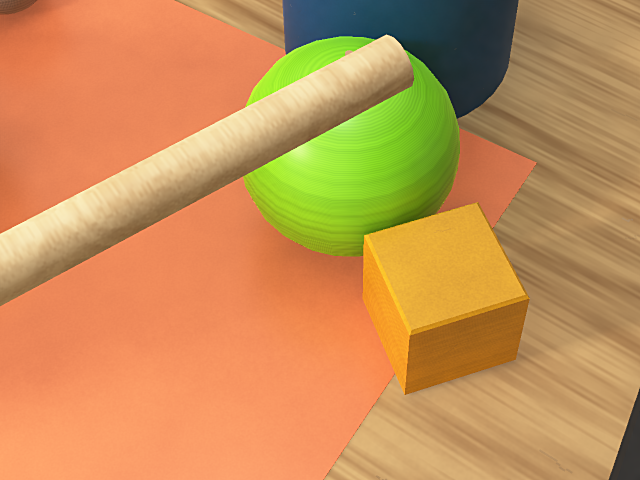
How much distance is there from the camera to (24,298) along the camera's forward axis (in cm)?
41.7

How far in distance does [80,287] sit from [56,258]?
0.239m

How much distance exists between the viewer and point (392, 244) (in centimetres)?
37.9

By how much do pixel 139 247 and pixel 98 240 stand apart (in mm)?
244

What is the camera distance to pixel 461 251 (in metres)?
0.377

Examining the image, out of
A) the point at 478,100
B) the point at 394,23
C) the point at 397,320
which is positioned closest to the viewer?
the point at 397,320

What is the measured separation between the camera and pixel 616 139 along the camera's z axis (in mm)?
454

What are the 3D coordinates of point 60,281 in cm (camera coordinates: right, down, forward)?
(-9.0, 1.4, 42.1)

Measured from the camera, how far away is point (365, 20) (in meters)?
0.415

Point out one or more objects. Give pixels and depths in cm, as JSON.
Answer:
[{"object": "cube", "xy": [443, 297], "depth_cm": 36.7}]

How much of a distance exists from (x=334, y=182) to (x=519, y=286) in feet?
0.214

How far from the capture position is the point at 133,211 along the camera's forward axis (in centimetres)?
18.8

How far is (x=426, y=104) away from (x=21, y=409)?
16.4cm

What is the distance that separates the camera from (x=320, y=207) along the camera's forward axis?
38.0 cm

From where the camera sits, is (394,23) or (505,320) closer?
(505,320)

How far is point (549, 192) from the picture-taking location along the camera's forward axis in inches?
17.34

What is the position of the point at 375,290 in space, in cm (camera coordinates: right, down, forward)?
(1.8, 1.6, 38.9)

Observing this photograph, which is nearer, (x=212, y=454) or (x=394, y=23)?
(x=212, y=454)
